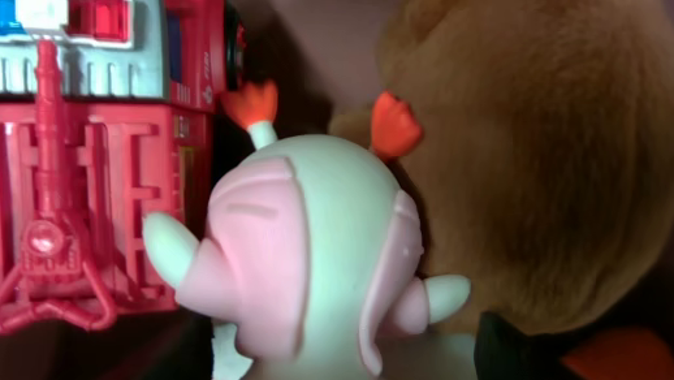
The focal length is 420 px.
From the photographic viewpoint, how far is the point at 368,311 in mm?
85

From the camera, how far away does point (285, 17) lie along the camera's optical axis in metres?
0.155

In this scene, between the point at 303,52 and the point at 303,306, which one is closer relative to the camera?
the point at 303,306

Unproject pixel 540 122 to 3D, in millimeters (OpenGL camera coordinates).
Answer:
(42, 14, -86)

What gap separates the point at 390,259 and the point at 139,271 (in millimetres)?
55

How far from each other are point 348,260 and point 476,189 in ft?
0.112

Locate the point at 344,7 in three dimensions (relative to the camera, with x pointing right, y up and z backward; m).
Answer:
(0.003, 0.069, -0.157)

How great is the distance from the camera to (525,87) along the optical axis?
8.7 cm

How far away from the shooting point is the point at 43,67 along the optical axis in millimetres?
84

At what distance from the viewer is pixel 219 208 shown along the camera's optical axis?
3.62 inches

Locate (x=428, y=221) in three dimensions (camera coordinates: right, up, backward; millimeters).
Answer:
(23, -8, -104)

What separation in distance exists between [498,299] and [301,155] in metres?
0.057

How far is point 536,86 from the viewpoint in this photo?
0.283 feet

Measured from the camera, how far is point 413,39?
110 mm

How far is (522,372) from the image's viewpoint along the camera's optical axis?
0.071m

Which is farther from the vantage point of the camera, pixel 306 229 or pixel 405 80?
pixel 405 80

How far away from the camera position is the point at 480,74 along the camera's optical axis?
9.3cm

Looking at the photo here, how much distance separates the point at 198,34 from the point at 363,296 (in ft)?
0.266

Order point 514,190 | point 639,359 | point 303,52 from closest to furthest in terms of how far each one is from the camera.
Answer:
point 514,190
point 639,359
point 303,52

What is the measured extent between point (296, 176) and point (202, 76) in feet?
0.149

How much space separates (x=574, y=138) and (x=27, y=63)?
11.4 centimetres

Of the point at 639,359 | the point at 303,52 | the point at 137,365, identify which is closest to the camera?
the point at 137,365
